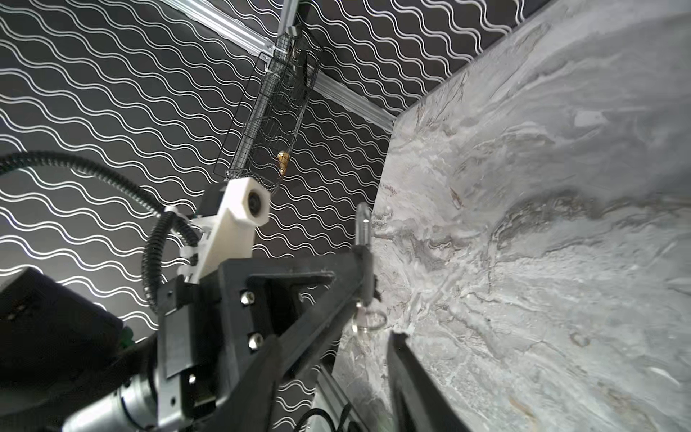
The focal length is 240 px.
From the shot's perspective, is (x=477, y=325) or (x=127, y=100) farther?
(x=127, y=100)

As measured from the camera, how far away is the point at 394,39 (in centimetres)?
57.0

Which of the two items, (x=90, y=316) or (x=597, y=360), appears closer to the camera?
(x=90, y=316)

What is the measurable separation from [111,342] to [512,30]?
694 millimetres

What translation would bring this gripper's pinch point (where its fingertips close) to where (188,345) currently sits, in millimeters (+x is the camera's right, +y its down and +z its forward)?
(-66, 8, 18)

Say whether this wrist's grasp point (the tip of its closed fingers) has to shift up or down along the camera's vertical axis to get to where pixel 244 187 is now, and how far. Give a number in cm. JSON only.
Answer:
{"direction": "up", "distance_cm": 6.7}

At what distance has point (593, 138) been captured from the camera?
0.275 metres

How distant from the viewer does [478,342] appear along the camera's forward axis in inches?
12.42

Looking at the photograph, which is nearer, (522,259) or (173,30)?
(522,259)

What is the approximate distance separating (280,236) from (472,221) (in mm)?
461

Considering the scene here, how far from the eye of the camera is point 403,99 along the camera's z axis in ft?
2.389

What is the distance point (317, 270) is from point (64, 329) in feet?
0.456

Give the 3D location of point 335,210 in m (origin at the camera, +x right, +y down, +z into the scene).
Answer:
(0.005, 0.001, 0.729)

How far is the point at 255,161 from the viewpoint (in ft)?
2.140

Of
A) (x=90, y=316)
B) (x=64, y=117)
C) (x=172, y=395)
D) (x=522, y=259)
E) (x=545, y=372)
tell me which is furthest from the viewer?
(x=64, y=117)

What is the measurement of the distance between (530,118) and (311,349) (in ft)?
1.371

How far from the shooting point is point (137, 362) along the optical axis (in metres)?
0.143

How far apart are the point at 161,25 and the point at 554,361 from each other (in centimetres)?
93.8

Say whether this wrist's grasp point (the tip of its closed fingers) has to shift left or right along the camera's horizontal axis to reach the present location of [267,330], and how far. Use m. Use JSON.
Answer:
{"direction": "left", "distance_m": 0.034}

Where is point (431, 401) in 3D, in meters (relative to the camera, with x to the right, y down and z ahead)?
(0.025, 0.046, 0.062)

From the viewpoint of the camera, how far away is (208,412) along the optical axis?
0.112 meters

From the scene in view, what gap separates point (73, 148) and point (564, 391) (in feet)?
2.828

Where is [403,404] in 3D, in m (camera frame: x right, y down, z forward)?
(0.022, 0.056, 0.075)

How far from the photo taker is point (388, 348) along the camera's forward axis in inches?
3.55

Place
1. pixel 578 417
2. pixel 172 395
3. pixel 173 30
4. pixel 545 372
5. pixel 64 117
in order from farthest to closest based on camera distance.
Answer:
1. pixel 173 30
2. pixel 64 117
3. pixel 545 372
4. pixel 578 417
5. pixel 172 395

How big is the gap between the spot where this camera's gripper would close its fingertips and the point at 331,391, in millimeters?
597

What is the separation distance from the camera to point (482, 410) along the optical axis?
0.939 feet
